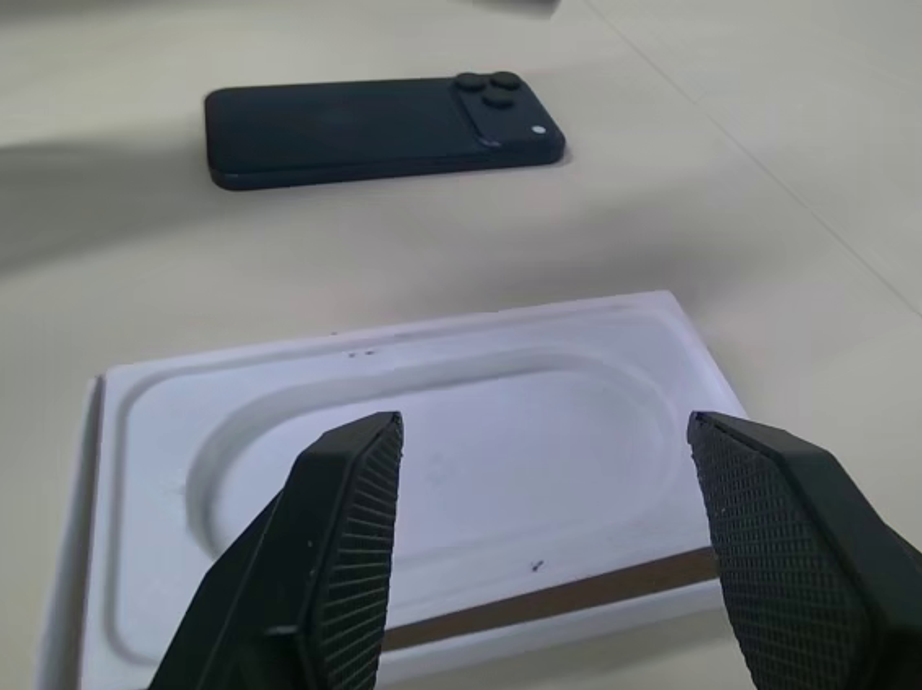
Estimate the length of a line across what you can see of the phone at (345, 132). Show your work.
Real span: about 15.5 cm
Edge pixels: (208, 141), (551, 119)
Span in pixels = sqrt((551 - 208)^2 + (141 - 119)^2) = 344 px
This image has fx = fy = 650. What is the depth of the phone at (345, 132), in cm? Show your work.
Depth = focal length * real span / span in pixels = 650 * 15.5 / 344 = 29.3 cm
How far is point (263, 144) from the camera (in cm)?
27.8
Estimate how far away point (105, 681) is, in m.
0.13
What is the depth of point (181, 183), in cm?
26.9
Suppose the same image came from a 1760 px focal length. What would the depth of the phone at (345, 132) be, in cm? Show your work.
Depth = focal length * real span / span in pixels = 1760 * 15.5 / 344 = 79.3 cm
